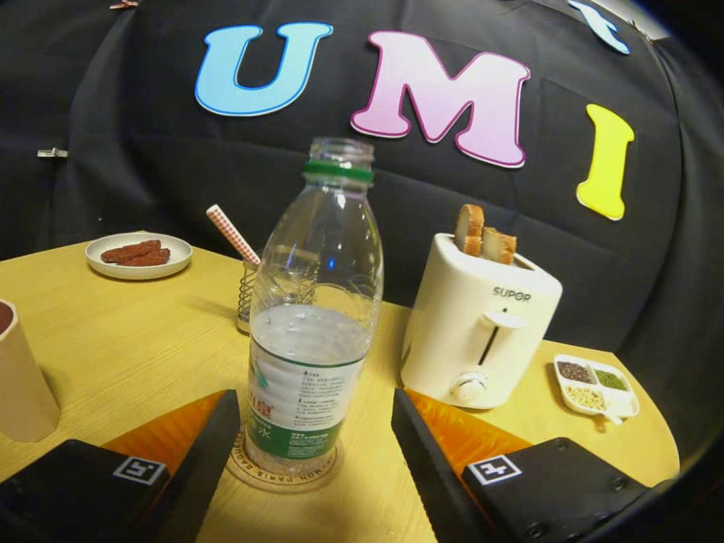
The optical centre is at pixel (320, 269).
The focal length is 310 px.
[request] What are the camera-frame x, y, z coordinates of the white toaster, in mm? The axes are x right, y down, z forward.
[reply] (138, 30, 234)
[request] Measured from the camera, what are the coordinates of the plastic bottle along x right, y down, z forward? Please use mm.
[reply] (-2, 7, 123)
